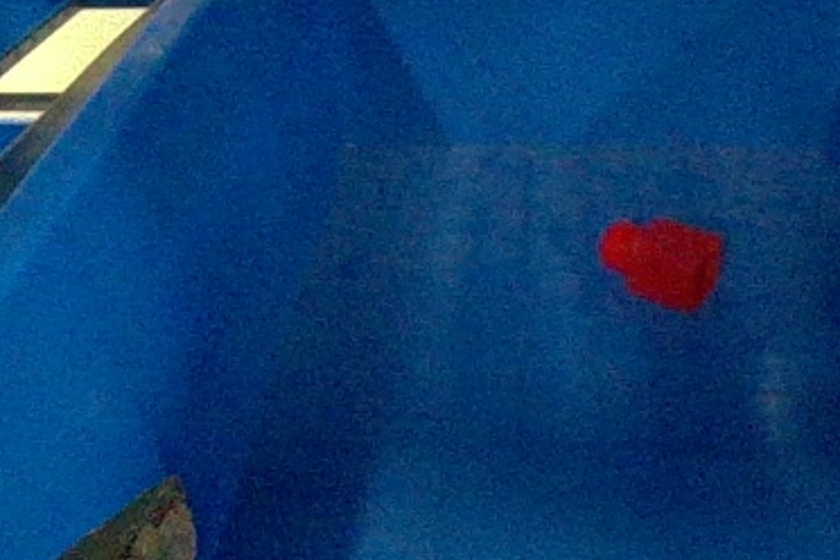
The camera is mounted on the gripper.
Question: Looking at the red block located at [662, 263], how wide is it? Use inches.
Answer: roughly 1.7 in

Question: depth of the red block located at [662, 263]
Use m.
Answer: roughly 0.456 m

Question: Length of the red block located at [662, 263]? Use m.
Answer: roughly 0.065 m

